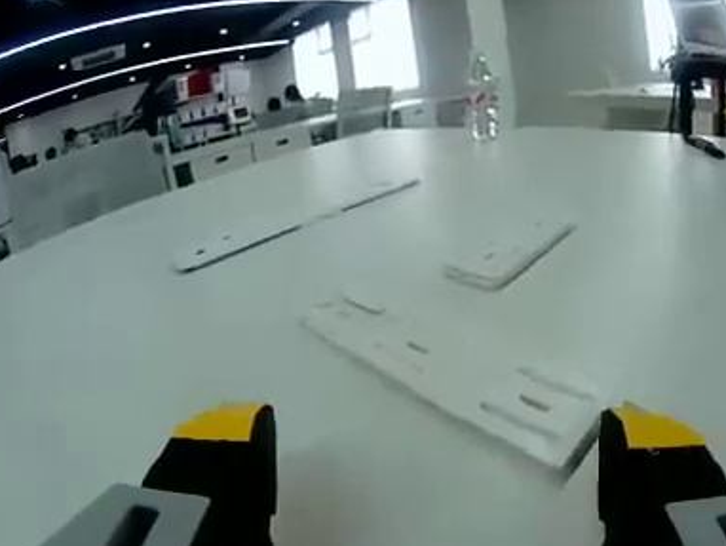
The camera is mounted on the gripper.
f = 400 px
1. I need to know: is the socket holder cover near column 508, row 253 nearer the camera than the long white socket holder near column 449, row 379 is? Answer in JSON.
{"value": false}
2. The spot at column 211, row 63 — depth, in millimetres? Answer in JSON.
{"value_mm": 5641}
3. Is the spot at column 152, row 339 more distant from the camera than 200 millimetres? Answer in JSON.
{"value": true}
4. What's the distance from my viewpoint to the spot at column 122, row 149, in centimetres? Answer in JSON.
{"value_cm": 88.1}
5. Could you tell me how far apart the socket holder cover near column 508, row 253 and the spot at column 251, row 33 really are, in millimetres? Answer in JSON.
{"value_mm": 6809}
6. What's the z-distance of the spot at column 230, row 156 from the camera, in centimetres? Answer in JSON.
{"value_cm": 215.2}
